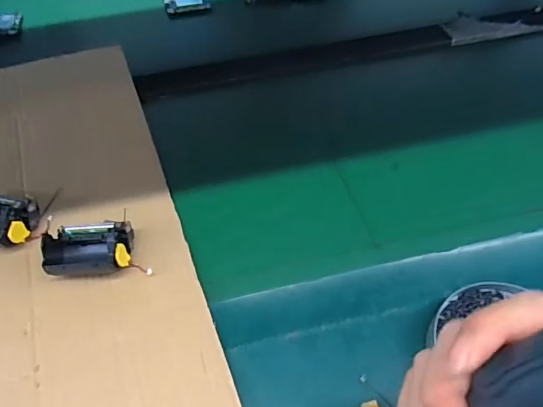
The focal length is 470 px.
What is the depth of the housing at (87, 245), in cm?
42.2
